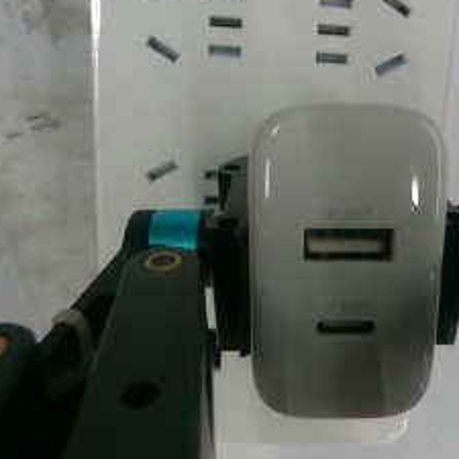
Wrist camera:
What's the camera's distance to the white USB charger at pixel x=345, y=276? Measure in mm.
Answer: 84 mm
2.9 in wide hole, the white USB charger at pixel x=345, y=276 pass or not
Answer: yes
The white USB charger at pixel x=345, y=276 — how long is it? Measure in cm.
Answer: 6.1 cm
